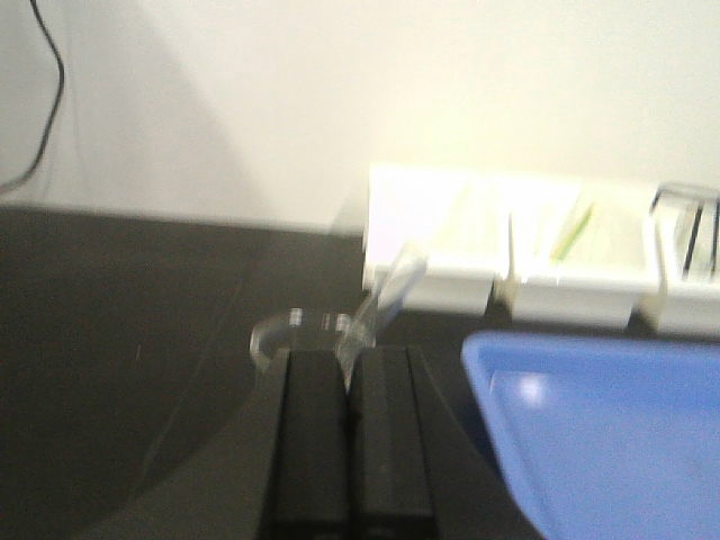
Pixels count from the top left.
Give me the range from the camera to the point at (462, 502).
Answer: 7.1 centimeters.
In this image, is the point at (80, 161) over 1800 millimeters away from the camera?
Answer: No.
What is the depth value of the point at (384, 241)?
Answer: 60.6 centimeters.
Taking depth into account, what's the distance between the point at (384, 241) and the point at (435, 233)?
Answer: 18.9 centimeters.
